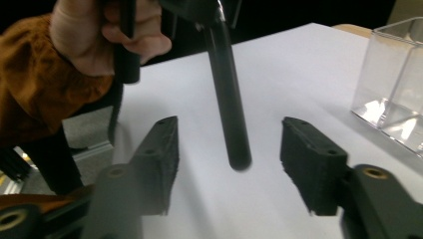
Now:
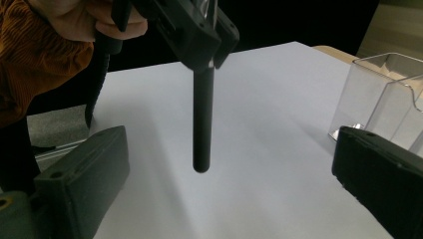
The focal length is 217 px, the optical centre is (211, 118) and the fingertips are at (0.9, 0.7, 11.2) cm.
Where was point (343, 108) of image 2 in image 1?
[365, 83]
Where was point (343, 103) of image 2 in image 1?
[365, 77]
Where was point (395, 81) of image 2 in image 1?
[419, 44]
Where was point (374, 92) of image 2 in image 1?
[397, 60]
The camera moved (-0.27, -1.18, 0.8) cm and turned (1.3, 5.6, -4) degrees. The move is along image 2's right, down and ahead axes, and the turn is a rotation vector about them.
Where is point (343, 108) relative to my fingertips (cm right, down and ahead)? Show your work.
In image 1: (365, 83)
Lens distortion: small
Corrected for the turn = (365, 83) rotated by (-1.3, -5.6, 4) degrees = (336, 99)
Shift in y = 99 - 108 = -9 px, too small to triangulate
Depth ~ 24.8 cm
Right of the camera = (x - centre x) * depth / focal length = (343 - 211) * 24.8 / 217 = 15.1 cm
Down from the camera = (y - centre y) * depth / focal length = (108 - 118) * 24.8 / 217 = -1.1 cm
From the fingertips = (right, down, depth) - fingertips = (15.1, -1.1, 24.8) - (0.9, 0.7, 11.2) = (14.2, -1.8, 13.6) cm
Between the fingers? no
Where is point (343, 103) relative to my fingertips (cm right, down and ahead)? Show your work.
In image 1: (365, 77)
Lens distortion: small
Corrected for the turn = (365, 77) rotated by (-1.3, -5.6, 4) degrees = (337, 94)
Shift in y = 94 - 103 = -9 px, too small to triangulate
Depth ~ 24.6 cm
Right of the camera ~ 15.1 cm
Down from the camera ~ -1.8 cm
From the fingertips = (right, down, depth) - fingertips = (15.1, -1.8, 24.6) - (0.9, 0.7, 11.2) = (14.2, -2.5, 13.4) cm
Between the fingers? no
